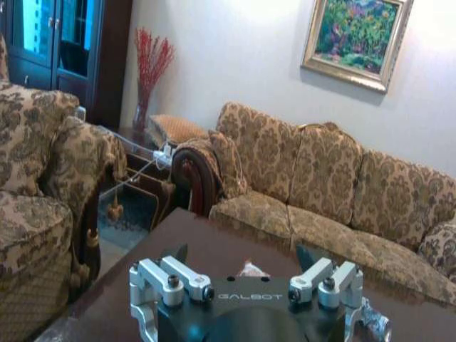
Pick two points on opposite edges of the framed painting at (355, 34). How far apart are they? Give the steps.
True size ≈ 76.9 cm
Endpoints: (311, 22), (399, 47)
Size in pixels = sqrt((399 - 311)^2 + (47 - 22)^2) = 91 px
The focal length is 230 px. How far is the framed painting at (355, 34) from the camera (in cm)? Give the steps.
Depth = focal length * true size / size in pixels = 230 * 76.9 / 91 = 194.4 cm
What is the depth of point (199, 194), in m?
1.537
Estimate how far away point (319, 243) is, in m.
1.374
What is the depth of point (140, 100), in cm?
229.0
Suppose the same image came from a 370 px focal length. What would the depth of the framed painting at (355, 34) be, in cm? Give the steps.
Depth = focal length * true size / size in pixels = 370 * 76.9 / 91 = 312.7 cm
